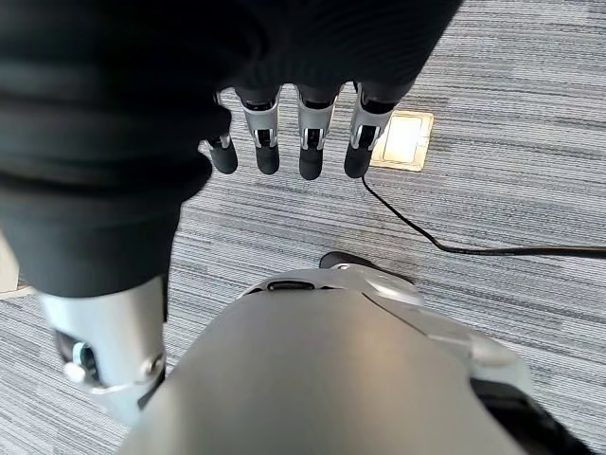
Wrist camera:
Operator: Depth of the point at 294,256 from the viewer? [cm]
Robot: Depth: 56.9cm.
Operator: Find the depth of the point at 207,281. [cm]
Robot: Somewhere near 61.5cm.
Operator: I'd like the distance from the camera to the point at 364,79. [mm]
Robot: Somewhere near 82mm.
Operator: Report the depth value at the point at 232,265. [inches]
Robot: 23.6in from the camera.
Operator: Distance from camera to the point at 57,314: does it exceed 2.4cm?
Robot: yes
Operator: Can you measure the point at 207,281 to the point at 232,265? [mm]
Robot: Looks like 64mm.
